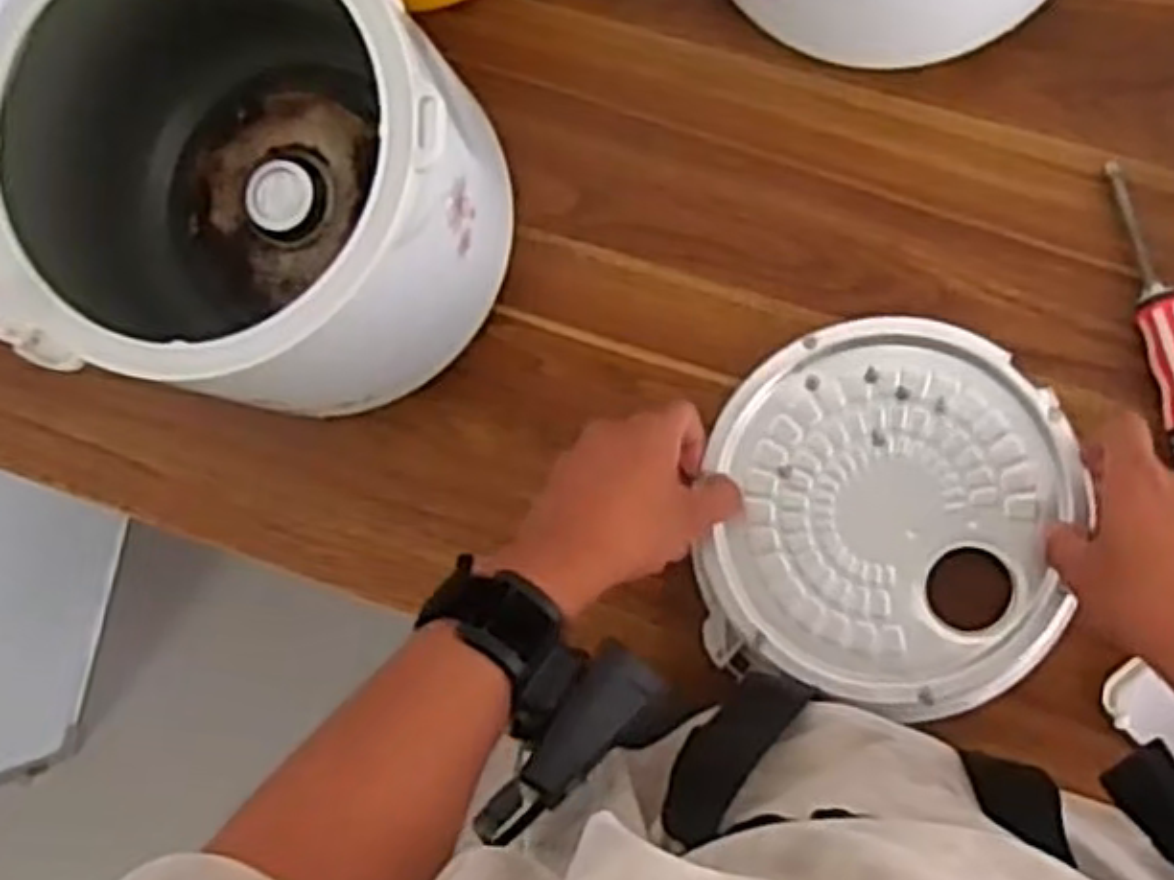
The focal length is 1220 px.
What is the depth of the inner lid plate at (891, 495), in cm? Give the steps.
Endpoints: (901, 315), (901, 722)
Real size ≈ 20.2 cm
Size in the image = 722 − 315 = 407 px
Depth = focal length × real size ÷ size in the image = 1220 × 20.2 ÷ 407 = 60.6 cm
